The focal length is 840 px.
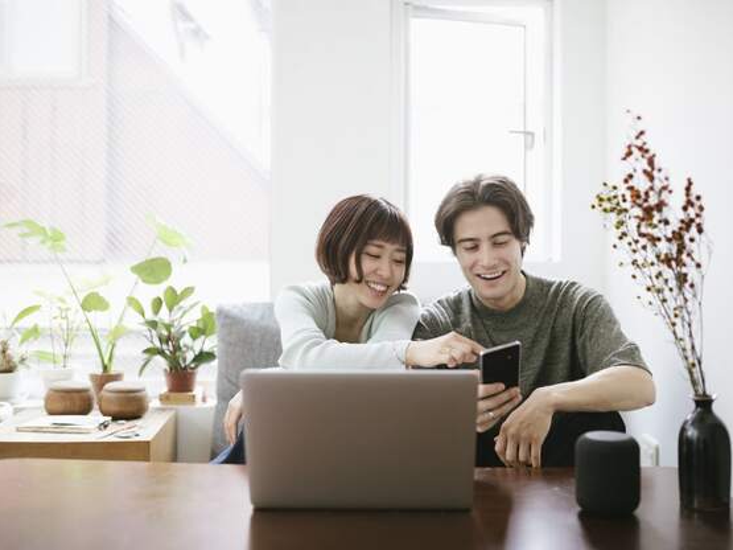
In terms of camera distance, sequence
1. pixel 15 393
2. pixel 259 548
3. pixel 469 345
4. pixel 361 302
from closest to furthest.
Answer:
pixel 259 548 < pixel 469 345 < pixel 361 302 < pixel 15 393

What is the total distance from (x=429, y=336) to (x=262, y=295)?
1.38 metres

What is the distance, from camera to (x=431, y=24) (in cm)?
333

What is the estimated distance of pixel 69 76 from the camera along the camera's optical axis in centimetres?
344

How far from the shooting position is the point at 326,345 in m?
1.99

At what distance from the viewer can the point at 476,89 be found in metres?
3.41

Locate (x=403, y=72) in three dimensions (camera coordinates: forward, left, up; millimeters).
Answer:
(3246, -143, 784)

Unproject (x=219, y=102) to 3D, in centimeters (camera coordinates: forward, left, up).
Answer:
(345, 60, 71)

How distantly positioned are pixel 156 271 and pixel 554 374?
153 centimetres

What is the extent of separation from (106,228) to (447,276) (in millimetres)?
1424

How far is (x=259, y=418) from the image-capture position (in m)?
1.22

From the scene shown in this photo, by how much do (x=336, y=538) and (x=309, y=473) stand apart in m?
0.13

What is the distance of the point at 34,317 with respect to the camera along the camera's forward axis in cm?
349

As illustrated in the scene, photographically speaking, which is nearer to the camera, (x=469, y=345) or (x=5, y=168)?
(x=469, y=345)

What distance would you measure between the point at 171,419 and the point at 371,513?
1777 millimetres

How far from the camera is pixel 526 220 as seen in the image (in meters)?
2.18

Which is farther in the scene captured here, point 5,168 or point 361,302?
point 5,168

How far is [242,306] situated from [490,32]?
5.04 feet

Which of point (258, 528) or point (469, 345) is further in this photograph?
point (469, 345)

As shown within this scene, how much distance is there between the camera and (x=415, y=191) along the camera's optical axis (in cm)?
335

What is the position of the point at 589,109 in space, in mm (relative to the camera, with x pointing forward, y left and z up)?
(3161, -845, 628)

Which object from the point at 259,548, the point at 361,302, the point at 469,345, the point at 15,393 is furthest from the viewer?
the point at 15,393

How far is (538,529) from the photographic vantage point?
3.84 ft
